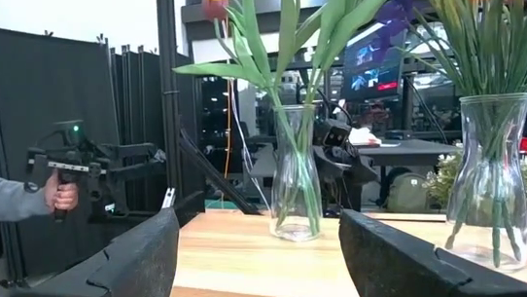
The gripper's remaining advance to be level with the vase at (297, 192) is 20.5 cm.
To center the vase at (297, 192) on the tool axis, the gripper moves 5.4 cm to the right and 8.6 cm down.
